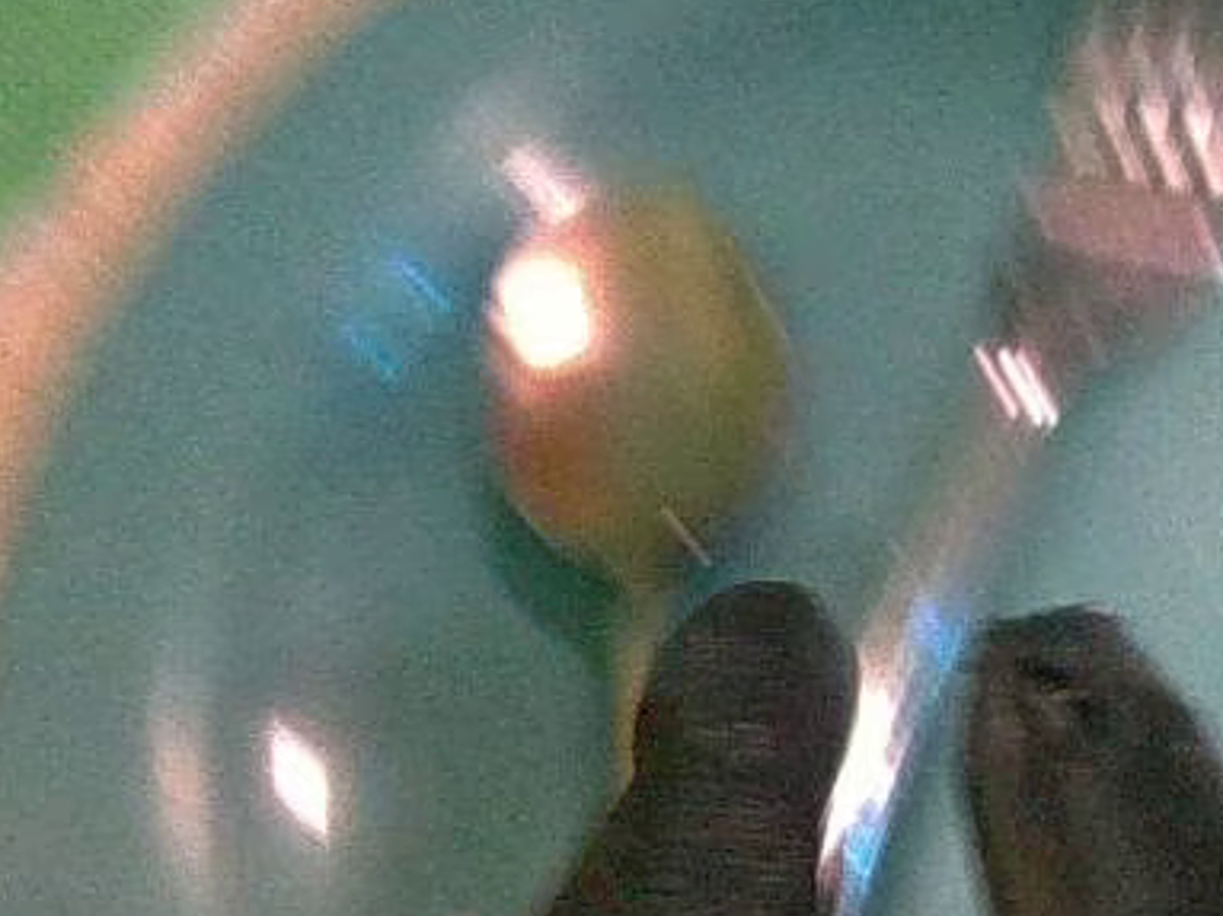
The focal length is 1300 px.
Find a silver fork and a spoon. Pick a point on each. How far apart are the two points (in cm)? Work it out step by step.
Silver fork: pixel (1163, 103), depth ≈ 14.5 cm
Spoon: pixel (640, 381), depth ≈ 14.8 cm
Gap across the image ≈ 6.7 cm
Depth gap = 14.8 - 14.5 = 0.3 cm
Straight-line distance = √(gap across the image² + depth gap²) = √(6.7² + 0.3²) = 6.7 cm
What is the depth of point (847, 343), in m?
0.154
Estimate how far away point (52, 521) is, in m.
0.154
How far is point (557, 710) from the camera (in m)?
0.150
